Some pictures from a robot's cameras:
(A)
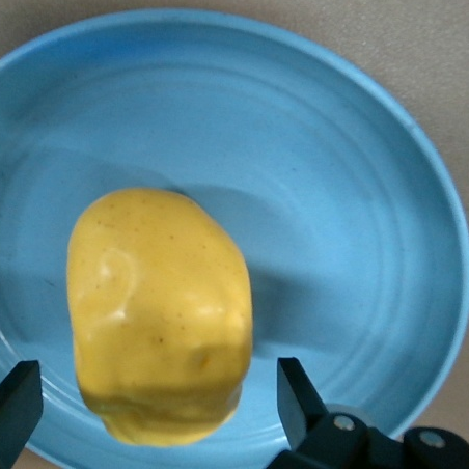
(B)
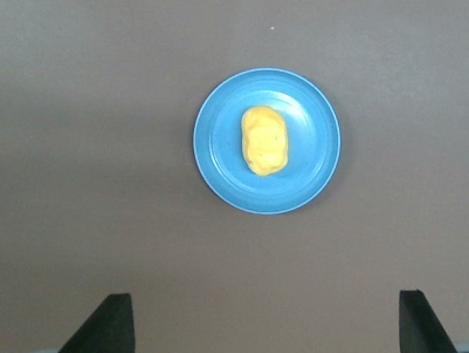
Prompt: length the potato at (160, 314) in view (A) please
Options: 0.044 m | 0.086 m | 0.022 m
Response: 0.086 m

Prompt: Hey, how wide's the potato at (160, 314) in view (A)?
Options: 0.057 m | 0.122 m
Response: 0.057 m

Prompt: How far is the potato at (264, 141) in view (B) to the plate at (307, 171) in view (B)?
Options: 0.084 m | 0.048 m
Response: 0.084 m

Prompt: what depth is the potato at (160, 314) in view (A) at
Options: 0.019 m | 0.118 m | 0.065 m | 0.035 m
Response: 0.118 m

